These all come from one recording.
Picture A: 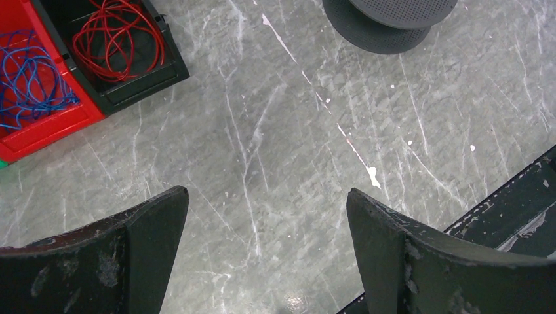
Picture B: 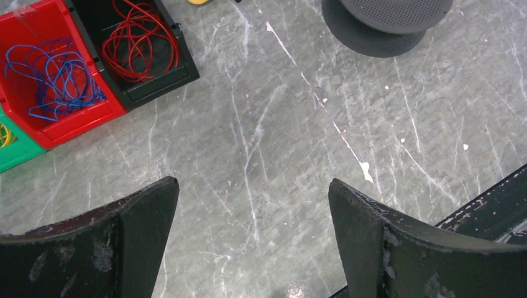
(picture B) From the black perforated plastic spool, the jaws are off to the left as seen in the photo.
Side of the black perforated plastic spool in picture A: right.
